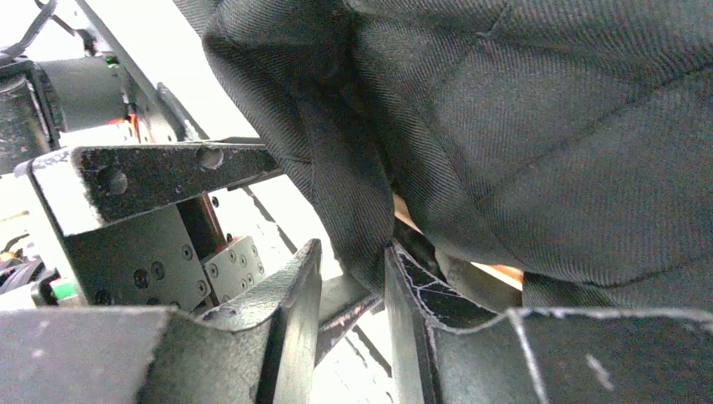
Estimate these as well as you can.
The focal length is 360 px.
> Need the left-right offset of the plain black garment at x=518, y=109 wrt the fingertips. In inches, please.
right by 2.1 inches
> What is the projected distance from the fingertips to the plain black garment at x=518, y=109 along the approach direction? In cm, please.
1.2 centimeters
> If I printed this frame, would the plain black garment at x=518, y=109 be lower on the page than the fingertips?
no
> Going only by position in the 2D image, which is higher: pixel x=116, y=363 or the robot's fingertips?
the robot's fingertips
